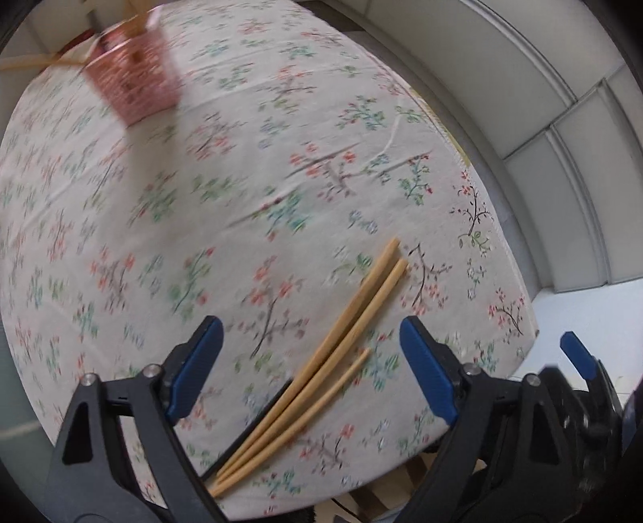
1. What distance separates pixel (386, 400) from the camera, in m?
The depth is 0.162 meters.
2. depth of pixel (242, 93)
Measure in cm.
21.0 centimeters, roughly.
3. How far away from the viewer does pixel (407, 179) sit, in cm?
About 20.1 centimeters.
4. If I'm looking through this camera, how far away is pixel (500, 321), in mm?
Pixel (500, 321) sits about 180 millimeters away.
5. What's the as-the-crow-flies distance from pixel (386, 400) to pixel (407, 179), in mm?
That's roughly 185 millimeters.
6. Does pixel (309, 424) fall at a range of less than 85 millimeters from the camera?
no
